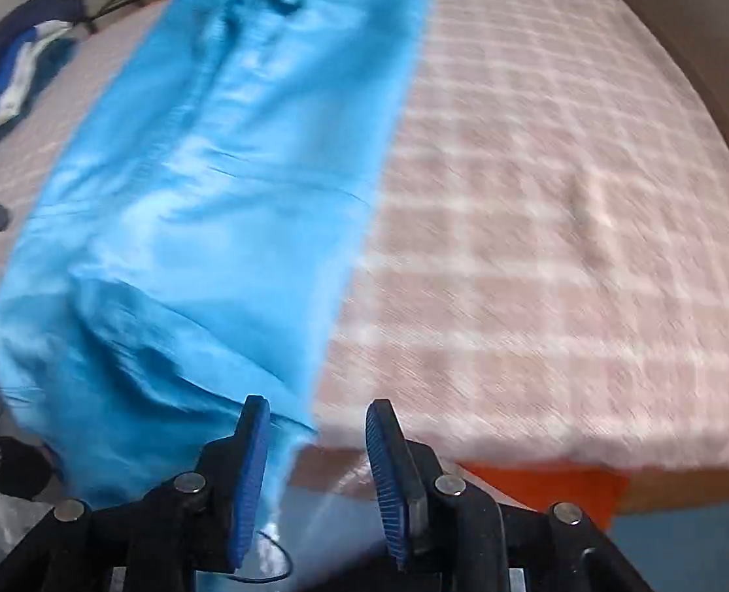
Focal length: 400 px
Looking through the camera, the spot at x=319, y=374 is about 196 mm away.
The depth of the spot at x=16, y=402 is 195 mm.
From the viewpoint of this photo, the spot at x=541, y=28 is 329 mm away.
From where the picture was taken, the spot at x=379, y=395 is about 189 mm away.
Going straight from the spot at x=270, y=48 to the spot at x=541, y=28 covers 286 mm.
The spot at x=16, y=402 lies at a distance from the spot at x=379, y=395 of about 251 mm.
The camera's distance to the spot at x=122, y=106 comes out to 300 mm.
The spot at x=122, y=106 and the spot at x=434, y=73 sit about 287 mm from each other.
